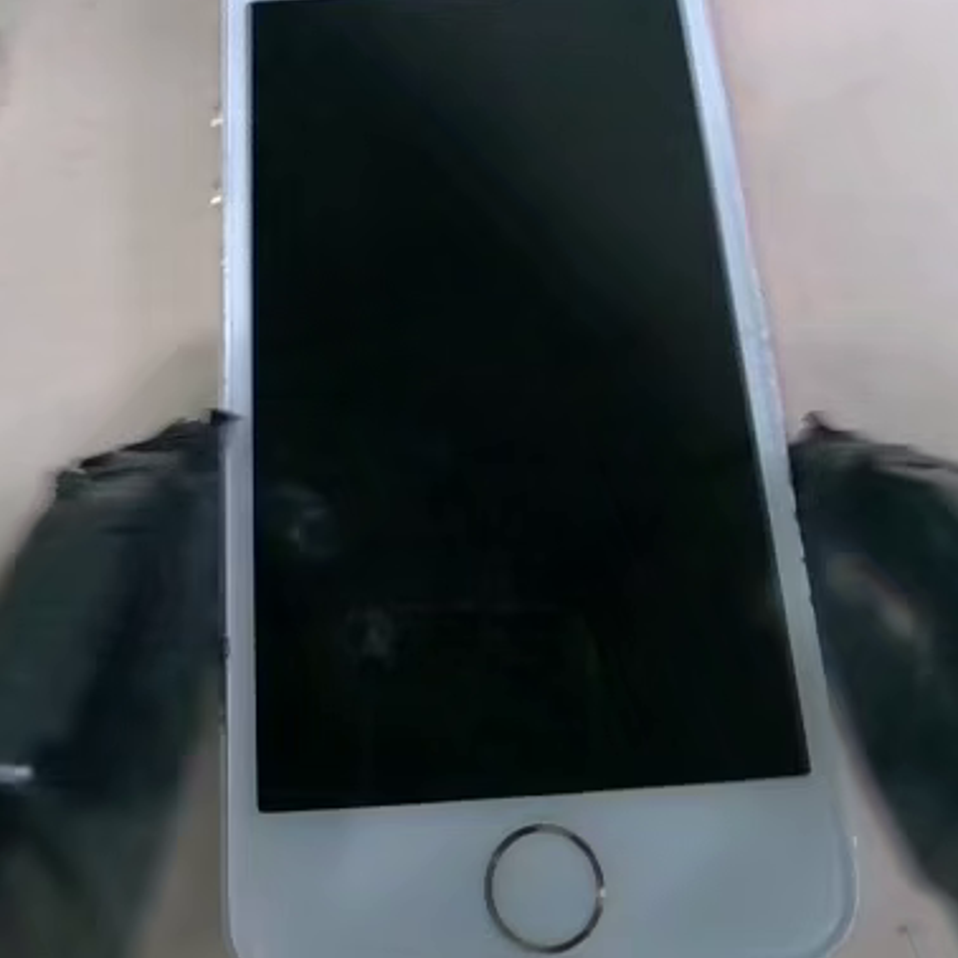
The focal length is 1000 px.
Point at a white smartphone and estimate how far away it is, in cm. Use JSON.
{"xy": [530, 751], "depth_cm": 9.1}
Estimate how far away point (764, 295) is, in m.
0.11
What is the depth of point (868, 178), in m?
0.12
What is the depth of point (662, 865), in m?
0.09
